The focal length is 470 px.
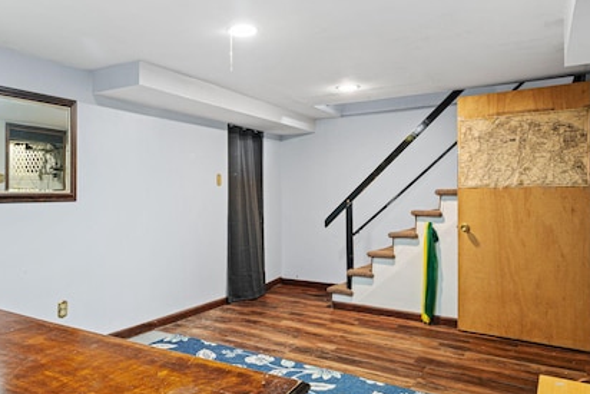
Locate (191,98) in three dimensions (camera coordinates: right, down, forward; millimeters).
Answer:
(-856, -801, 3798)

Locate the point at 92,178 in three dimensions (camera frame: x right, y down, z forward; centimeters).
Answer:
(-158, -15, 349)

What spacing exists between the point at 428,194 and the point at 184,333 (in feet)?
10.00

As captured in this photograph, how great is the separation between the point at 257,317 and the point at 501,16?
3201 mm

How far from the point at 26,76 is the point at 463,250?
3.73 meters

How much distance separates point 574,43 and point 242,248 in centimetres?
371

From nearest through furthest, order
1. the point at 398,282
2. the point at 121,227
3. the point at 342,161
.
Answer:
the point at 121,227 → the point at 398,282 → the point at 342,161

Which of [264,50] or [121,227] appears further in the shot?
[121,227]

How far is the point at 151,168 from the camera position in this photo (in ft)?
13.4

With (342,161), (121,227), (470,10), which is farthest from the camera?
(342,161)

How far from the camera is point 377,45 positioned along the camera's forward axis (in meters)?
3.17

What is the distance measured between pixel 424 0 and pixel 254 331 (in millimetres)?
2873

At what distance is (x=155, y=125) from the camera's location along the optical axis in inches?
164

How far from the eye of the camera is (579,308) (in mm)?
3905

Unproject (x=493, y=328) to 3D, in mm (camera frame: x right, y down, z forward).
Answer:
(1659, 1129, 4149)

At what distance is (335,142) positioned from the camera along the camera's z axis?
5993 mm

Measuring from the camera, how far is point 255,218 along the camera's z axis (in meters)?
5.57

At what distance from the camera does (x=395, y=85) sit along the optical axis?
4356mm

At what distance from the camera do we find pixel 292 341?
3.84 meters

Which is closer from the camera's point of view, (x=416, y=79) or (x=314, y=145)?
(x=416, y=79)

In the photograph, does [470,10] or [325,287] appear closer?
[470,10]

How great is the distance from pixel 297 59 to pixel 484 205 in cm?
205

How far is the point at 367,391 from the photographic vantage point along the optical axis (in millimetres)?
2873
